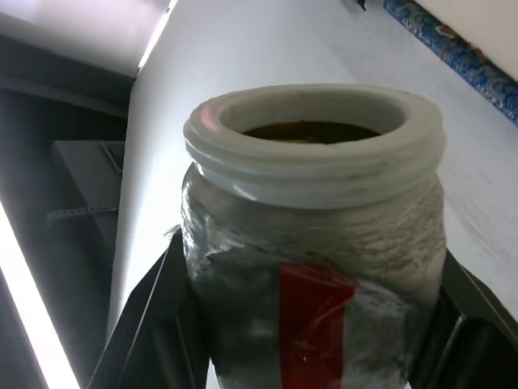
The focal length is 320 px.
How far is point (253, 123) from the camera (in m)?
0.07
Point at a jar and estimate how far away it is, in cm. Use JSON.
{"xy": [316, 243], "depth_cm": 5.5}
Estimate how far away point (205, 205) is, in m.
0.06
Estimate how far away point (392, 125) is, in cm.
6.2
